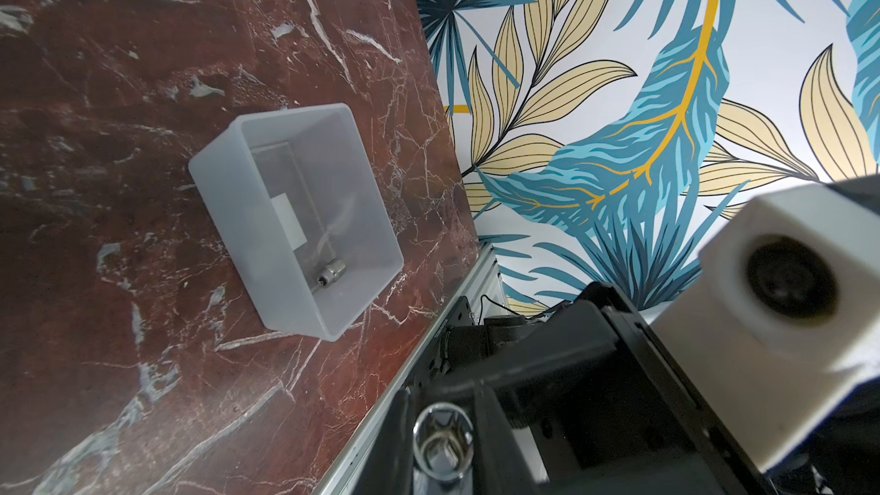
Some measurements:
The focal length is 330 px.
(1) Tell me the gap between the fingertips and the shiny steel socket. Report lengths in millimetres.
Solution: 23 mm
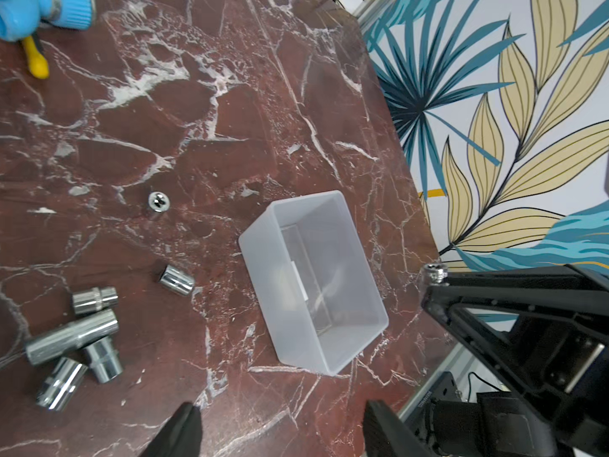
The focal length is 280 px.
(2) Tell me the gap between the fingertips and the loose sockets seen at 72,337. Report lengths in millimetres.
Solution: 156 mm
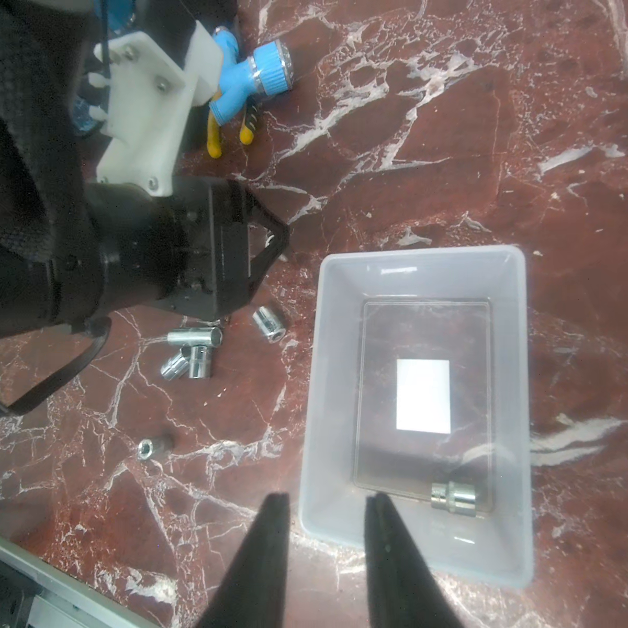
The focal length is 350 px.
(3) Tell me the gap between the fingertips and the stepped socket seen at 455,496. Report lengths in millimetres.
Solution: 151 mm
